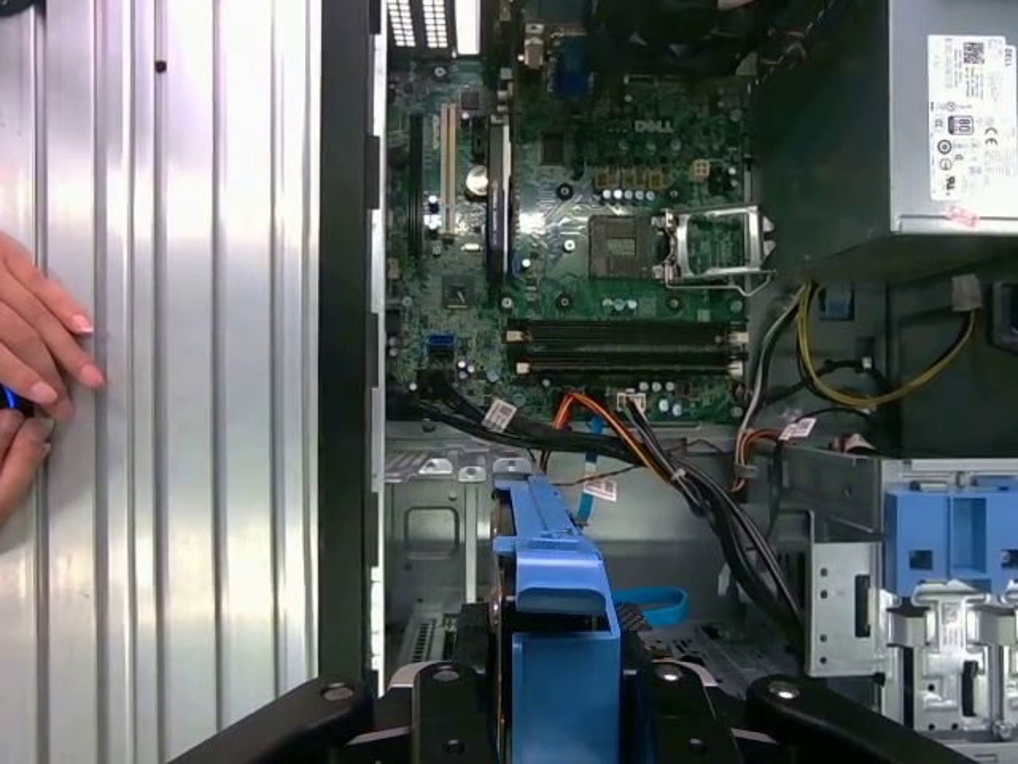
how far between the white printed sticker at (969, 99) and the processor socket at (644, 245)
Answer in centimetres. 18.7 cm
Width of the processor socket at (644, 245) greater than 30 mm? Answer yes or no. yes
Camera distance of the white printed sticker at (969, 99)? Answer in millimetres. 292 mm
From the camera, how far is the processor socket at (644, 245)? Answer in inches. 16.8 in
